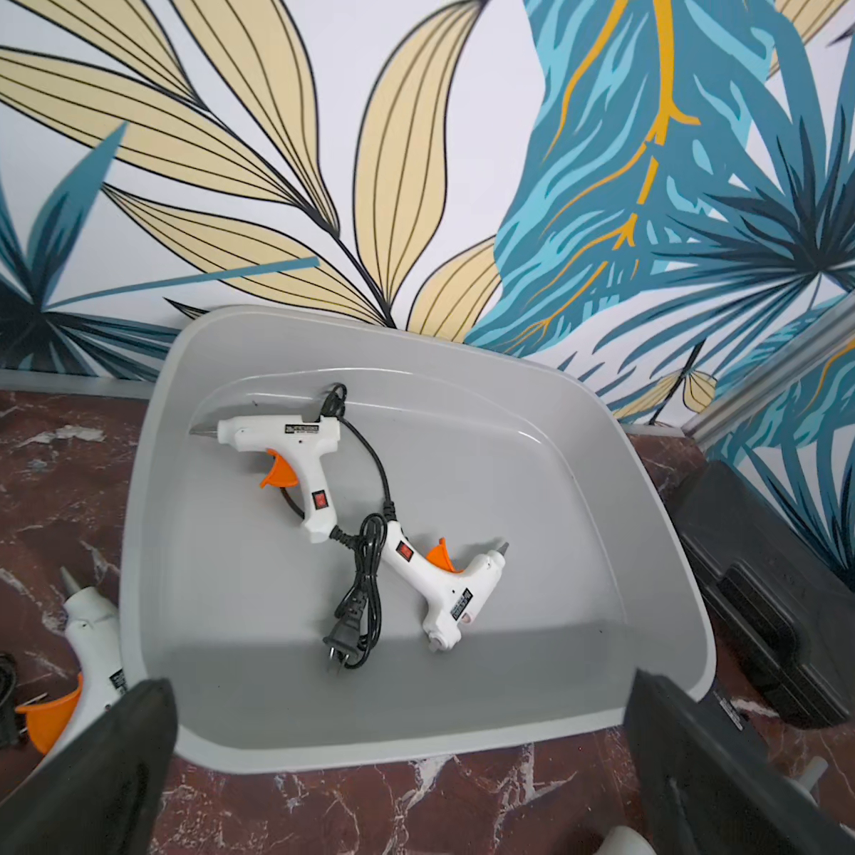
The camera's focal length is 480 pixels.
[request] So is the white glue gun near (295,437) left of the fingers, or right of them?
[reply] Left.
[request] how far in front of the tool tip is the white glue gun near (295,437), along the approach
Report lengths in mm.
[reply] 301 mm.
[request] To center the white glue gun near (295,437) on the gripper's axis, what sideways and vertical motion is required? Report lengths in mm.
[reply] Left 90 mm, then down 108 mm.
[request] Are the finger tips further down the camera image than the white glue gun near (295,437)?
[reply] Yes.
